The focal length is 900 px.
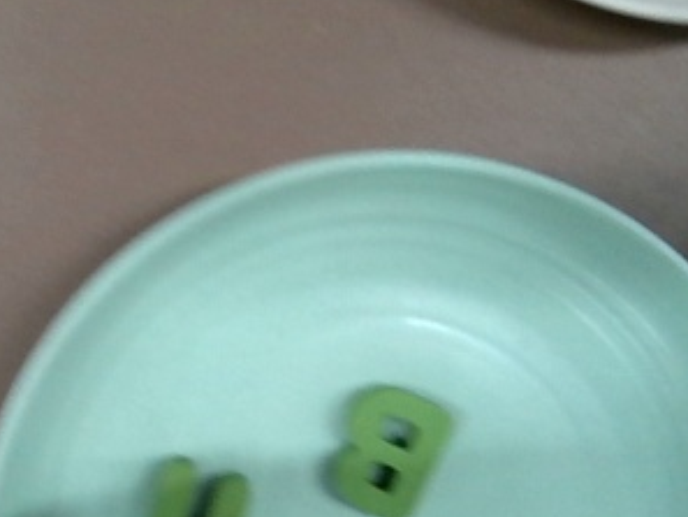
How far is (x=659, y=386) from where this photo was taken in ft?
0.768

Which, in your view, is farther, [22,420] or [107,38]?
[107,38]

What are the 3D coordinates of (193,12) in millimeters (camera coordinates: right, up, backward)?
(-38, 62, -226)

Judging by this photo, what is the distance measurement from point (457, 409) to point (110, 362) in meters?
0.089

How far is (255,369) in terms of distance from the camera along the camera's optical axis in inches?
8.90

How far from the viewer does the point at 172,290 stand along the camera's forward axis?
214 mm

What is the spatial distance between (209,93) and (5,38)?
5.3 centimetres

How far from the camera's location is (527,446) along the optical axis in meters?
0.239

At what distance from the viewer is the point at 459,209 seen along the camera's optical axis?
22.2cm

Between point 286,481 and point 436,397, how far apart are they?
1.73 inches

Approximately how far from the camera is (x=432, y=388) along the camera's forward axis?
234 mm

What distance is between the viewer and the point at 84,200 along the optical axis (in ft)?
0.729

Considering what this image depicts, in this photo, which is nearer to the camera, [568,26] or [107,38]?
[107,38]

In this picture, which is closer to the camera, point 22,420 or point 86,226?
point 22,420

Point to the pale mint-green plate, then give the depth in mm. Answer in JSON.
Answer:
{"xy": [608, 295], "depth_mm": 229}

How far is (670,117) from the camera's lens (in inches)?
9.78

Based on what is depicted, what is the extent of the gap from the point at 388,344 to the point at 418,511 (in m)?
0.044

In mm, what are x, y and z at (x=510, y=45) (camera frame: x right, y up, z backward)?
(42, 54, -240)
